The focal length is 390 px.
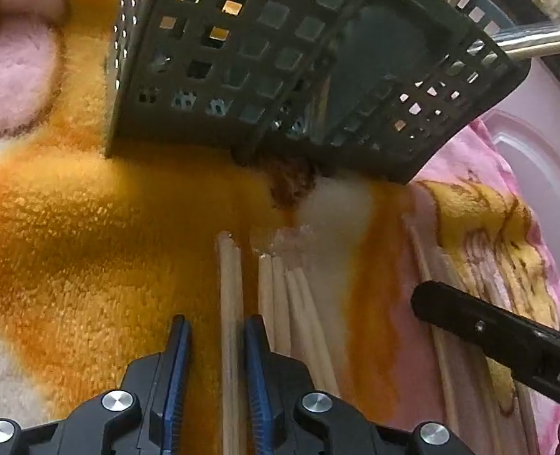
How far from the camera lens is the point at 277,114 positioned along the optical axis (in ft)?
0.486

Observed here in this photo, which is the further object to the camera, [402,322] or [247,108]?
[402,322]

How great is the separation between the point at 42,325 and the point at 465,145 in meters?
0.381

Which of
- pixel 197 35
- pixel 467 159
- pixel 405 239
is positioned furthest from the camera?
pixel 467 159

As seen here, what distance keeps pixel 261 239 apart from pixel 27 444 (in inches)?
4.21

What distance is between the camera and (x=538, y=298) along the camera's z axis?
0.984ft

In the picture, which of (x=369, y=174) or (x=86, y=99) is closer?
(x=86, y=99)

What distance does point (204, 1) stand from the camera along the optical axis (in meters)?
0.097

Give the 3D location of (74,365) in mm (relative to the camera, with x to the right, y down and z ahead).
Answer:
(-56, 39, 92)

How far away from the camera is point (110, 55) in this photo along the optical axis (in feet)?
0.489

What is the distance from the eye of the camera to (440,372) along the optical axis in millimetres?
173

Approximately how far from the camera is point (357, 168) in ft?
0.656

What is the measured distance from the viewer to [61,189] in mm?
112

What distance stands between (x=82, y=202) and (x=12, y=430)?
78 mm

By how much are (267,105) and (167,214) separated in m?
0.057

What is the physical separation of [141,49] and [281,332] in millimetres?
104

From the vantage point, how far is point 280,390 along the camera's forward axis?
0.082 m

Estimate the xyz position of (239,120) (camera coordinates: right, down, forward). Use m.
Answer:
(-0.015, -0.042, 0.148)

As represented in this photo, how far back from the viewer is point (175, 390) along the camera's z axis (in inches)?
3.22

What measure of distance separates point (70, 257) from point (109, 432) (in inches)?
2.40

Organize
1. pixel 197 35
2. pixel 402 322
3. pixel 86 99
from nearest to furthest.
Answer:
pixel 197 35, pixel 86 99, pixel 402 322

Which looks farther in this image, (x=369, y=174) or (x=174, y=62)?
(x=369, y=174)

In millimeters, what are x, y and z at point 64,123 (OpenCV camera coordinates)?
(-82, -41, 128)
